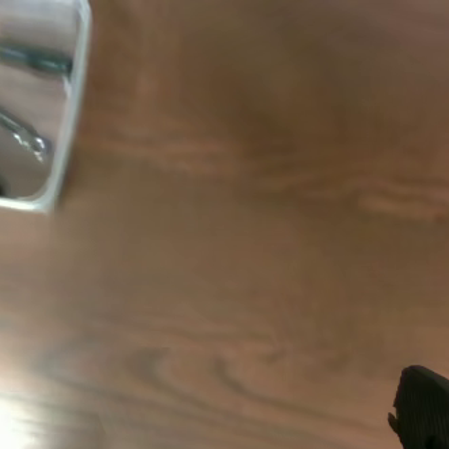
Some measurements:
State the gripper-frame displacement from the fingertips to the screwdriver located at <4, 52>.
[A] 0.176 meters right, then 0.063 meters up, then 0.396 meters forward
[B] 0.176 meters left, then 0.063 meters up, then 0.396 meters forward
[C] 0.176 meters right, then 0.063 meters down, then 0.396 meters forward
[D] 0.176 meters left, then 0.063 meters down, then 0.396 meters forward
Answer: B
